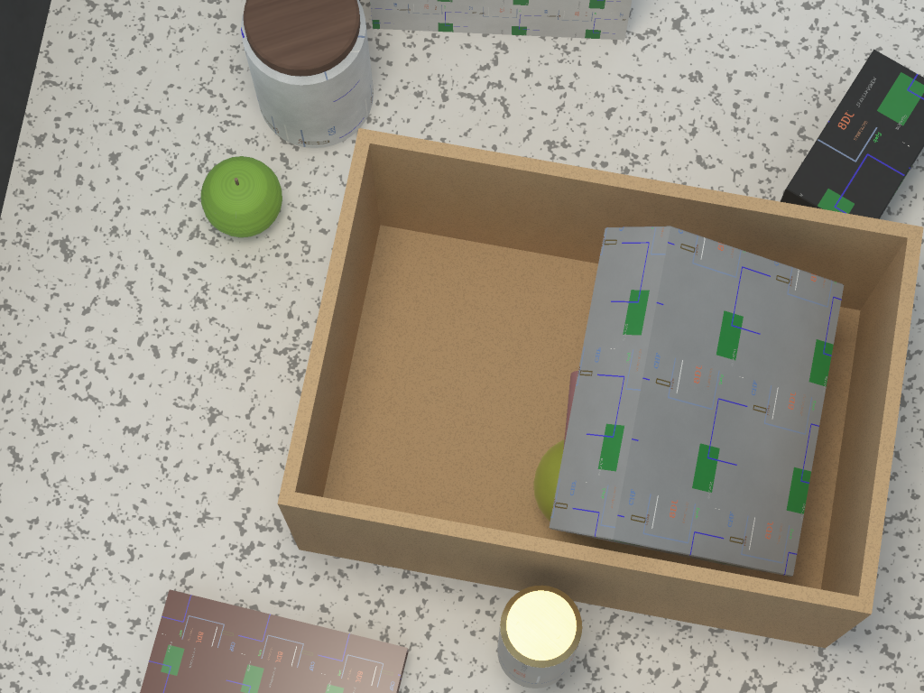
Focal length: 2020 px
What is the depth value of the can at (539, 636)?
1.30 m

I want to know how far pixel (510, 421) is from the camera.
1.47 m

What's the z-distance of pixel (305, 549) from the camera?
1.44 m

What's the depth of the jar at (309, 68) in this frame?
1.39 m

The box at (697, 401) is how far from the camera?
1.29 m

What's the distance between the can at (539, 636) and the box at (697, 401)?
0.18 m

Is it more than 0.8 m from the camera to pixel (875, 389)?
yes

